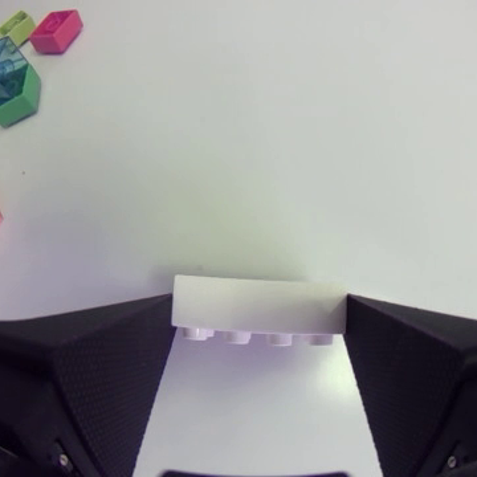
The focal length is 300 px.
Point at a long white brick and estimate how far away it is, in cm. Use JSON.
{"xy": [257, 308], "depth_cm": 10.4}
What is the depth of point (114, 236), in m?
0.137
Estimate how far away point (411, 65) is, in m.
0.191
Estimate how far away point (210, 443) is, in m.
0.116
